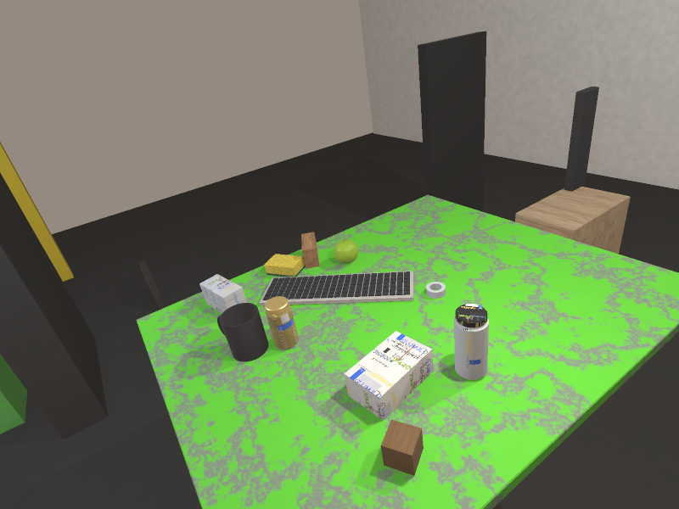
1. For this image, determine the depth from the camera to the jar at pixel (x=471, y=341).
77 cm
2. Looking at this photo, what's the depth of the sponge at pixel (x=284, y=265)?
127 cm
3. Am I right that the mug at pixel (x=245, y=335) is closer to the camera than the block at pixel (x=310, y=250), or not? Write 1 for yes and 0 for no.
1
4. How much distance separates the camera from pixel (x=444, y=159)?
274 cm
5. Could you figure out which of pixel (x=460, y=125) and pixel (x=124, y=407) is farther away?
pixel (x=460, y=125)
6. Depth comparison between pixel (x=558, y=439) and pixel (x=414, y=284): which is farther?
pixel (x=414, y=284)
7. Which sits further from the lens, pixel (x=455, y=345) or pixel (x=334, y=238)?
pixel (x=334, y=238)
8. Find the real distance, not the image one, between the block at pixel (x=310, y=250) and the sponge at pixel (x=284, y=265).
9 cm
